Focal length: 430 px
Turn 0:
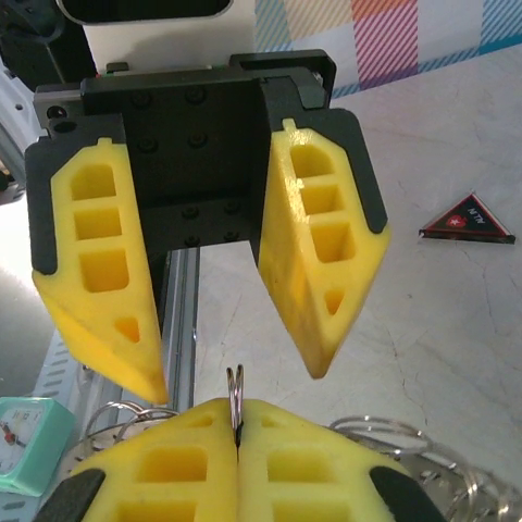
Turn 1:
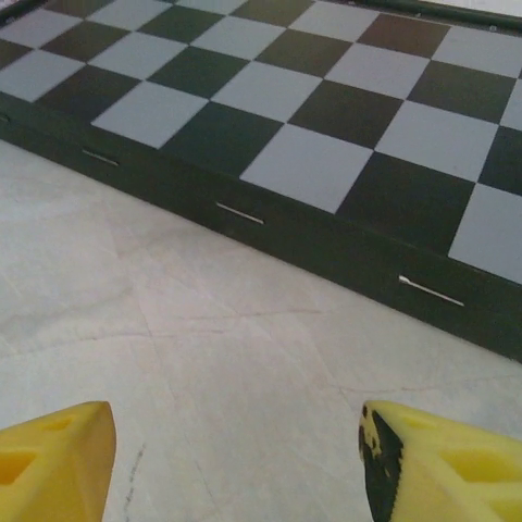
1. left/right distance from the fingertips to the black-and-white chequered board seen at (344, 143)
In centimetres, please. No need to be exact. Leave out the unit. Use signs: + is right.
+5
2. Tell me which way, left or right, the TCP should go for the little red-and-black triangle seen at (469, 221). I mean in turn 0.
right
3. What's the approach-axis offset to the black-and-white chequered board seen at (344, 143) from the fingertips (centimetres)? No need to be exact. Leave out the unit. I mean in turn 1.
11
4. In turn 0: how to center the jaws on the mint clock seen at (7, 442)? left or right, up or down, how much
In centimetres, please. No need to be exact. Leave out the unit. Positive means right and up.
(-16, -18)
